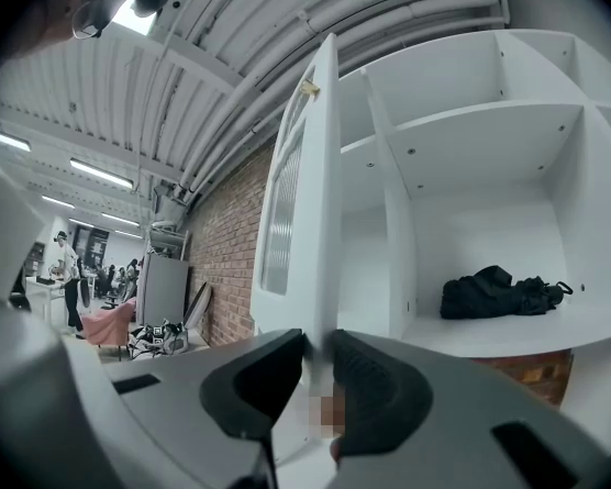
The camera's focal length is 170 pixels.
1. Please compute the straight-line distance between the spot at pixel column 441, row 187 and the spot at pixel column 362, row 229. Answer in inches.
I get 9.5 in.
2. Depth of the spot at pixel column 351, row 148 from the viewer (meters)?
Estimated at 0.278 m.
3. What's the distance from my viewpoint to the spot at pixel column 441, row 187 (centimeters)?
Roughly 32.3 cm from the viewpoint.
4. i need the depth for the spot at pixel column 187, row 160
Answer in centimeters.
That's 209.4 cm.
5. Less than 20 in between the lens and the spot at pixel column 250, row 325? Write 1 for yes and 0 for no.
0
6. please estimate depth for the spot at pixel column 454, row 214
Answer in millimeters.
It's about 312 mm away.
